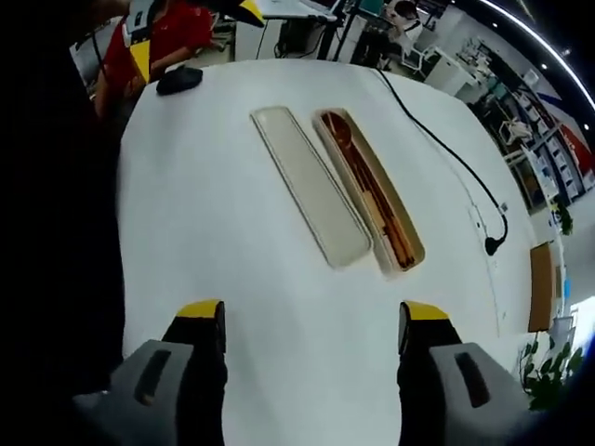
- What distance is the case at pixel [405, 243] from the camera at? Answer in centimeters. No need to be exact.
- 21 centimeters
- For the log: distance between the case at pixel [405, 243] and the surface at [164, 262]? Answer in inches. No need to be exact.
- 10 inches
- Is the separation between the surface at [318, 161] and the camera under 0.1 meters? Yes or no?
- no
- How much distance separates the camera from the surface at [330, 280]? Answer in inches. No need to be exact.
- 7 inches
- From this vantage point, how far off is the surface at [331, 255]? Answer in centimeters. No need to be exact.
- 20 centimeters
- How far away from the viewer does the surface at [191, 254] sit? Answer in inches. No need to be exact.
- 7 inches
